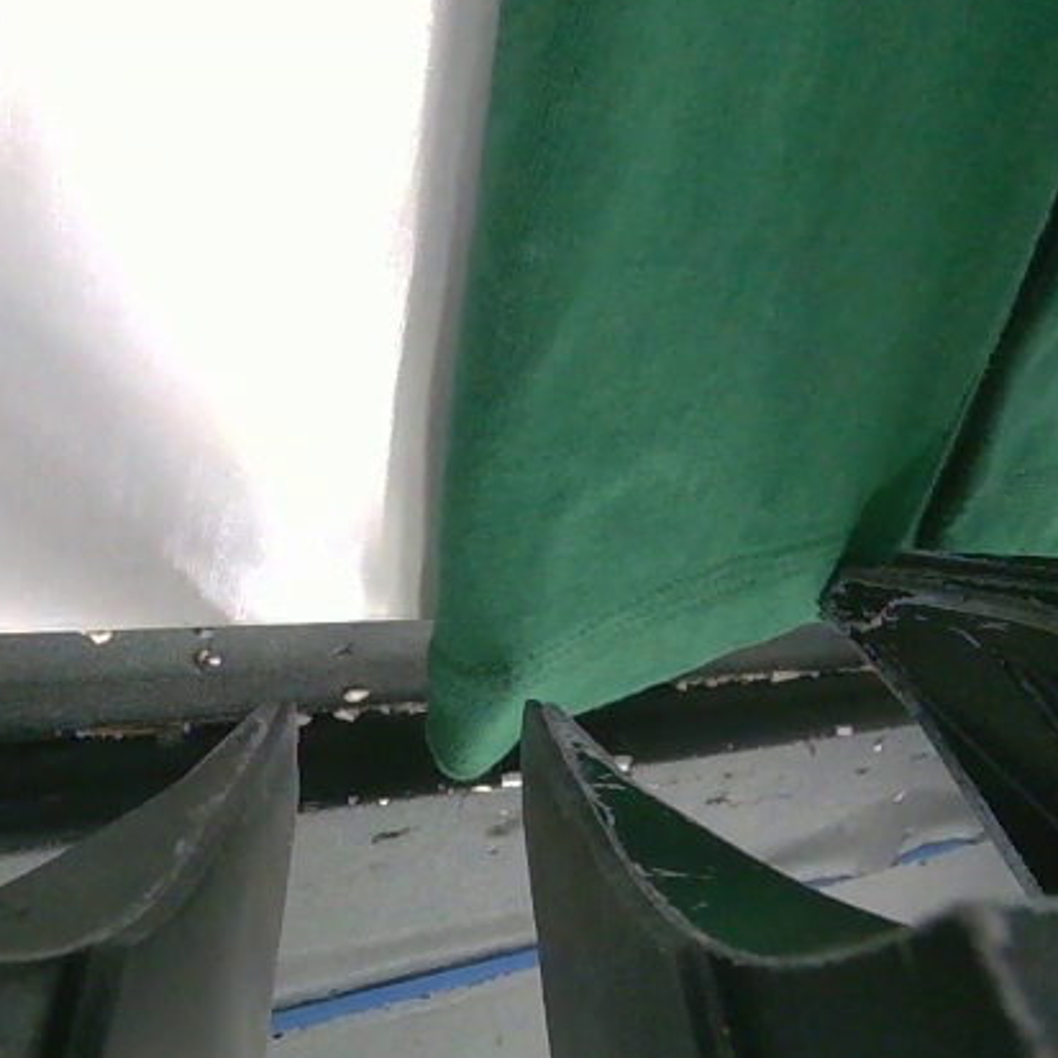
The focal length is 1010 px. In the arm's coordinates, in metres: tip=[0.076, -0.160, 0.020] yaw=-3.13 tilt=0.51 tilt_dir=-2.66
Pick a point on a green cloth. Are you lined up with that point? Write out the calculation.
Green cloth: pixel (764, 201)
Going straight down, the gripper lands at: (356, 657)
Gap right in the image ≈ 0.064 m
Gap up in the image ≈ 0.062 m
Image right, in the arm's axes = (cos(yaw), sin(yaw)) = (cos(-3.13), sin(-3.13)) = (-1.000, -0.012)
Image up, in the arm's axes = (-sin(yaw), cos(yaw)) = (0.012, -1.000)
Move = gap right · image right + gap up · image up = 0.064 · (-1.000, -0.012) + 0.062 · (0.012, -1.000) = (-0.063, -0.063) m
Target = tip + move = (0.076, -0.160) + (-0.063, -0.063) = (0.013, -0.223) m
Distance to move = √((-0.063)² + (-0.063)²) = 0.089 m
Lined up (within 0.02 m)? 0.089 ≥ 0.02, so no
